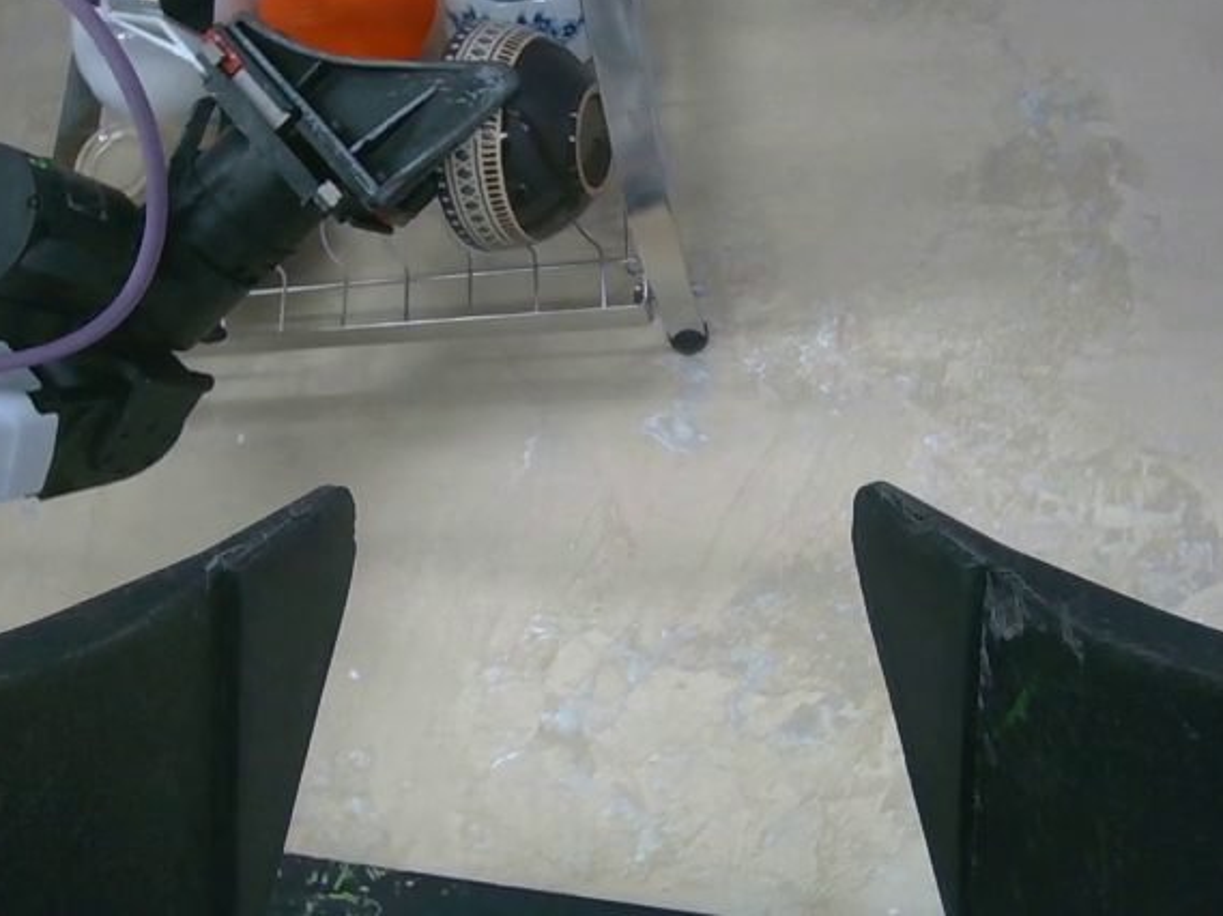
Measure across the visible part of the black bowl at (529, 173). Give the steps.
Physical size ≈ 9.9 cm
Edge pixels: (521, 246), (532, 31)
Size in pixels = √((532 - 521)² + (246 - 31)²) = 215 px
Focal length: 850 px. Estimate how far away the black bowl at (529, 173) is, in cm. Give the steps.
Depth = focal length × physical size / size in pixels = 850 × 9.9 / 215 = 39.1 cm
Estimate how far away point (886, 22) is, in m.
0.518
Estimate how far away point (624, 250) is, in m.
0.510
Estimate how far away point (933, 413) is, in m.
0.456
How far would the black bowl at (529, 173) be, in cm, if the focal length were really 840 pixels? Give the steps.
Depth = focal length × physical size / size in pixels = 840 × 9.9 / 215 = 38.7 cm
